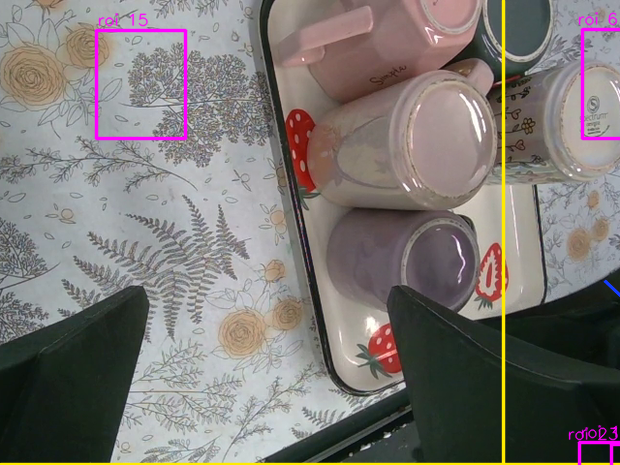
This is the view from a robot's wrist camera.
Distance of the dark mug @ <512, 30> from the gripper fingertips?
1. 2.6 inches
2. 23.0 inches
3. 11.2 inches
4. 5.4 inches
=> 3
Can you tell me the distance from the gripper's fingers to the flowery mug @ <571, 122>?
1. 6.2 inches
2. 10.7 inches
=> 2
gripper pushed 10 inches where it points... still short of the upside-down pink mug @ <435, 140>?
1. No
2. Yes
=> 1
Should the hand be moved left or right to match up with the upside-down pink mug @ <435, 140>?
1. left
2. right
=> 2
